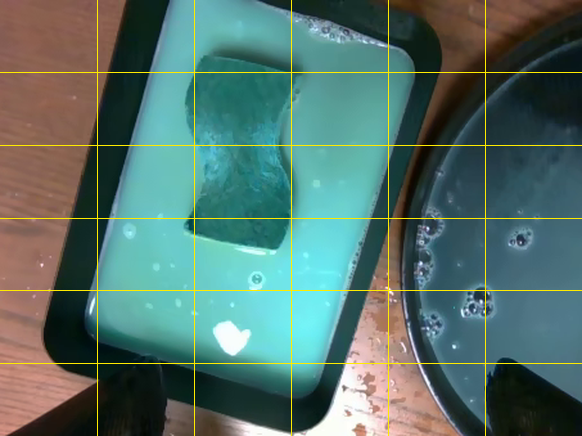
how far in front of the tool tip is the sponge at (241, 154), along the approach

184 millimetres

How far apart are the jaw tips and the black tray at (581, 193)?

278 millimetres

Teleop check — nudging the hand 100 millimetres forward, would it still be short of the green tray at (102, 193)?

Yes

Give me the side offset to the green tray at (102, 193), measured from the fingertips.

147 millimetres left

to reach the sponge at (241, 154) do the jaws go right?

No

